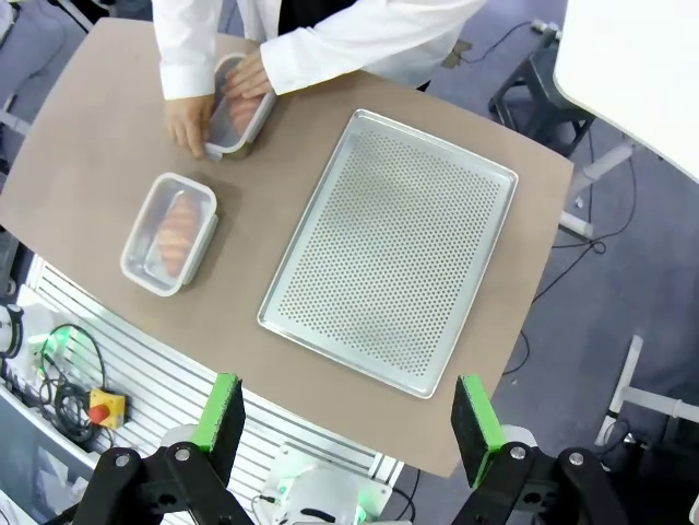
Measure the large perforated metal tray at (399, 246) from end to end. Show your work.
True size ~ 40.9 cm
Edges: (341, 363), (440, 139)
Size in pixels = sqrt((440 - 341)**2 + (363 - 139)**2) = 245 px
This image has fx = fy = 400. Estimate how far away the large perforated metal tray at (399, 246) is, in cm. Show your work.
Distance from the camera = focal length * true size / size in pixels = 400 * 40.9 / 245 = 66.8 cm
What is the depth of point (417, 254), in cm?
63.3
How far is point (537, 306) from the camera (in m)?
1.471
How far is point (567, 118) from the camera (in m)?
1.183
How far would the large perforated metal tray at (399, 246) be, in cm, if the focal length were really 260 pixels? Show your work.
Distance from the camera = focal length * true size / size in pixels = 260 * 40.9 / 245 = 43.4 cm
